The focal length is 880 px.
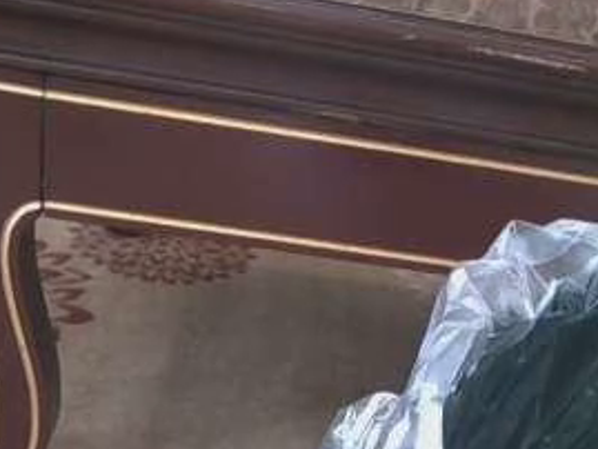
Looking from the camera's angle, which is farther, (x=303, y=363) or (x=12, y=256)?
(x=303, y=363)

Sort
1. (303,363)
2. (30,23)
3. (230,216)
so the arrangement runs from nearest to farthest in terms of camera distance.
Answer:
(30,23), (230,216), (303,363)

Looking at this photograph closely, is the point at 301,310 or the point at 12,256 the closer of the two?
the point at 12,256

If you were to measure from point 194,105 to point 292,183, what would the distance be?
0.326 feet

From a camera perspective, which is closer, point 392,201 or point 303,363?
point 392,201

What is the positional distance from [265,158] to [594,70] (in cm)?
26.1

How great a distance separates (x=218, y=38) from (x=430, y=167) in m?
0.20

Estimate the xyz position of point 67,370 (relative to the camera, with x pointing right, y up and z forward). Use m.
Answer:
(-0.288, -0.182, 1.084)

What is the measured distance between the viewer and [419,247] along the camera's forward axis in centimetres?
75.5

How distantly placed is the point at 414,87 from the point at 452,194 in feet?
0.32

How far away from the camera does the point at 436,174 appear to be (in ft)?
2.39

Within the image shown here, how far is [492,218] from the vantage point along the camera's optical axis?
0.74 m

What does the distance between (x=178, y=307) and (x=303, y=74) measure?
65.9 cm

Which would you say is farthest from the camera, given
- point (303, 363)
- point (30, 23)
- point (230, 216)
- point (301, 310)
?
point (301, 310)

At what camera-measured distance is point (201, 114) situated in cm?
71.3

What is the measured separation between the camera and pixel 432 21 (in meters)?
0.66

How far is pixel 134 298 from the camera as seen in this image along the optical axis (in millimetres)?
1292

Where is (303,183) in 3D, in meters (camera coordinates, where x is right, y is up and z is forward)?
(0.004, 0.032, 0.734)

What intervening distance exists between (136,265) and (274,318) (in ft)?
0.81

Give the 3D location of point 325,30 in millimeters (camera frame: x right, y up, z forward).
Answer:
(20, 139, 661)

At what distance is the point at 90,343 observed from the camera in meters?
1.15

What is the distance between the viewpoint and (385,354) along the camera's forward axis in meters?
1.25

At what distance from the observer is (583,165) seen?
72.4 cm
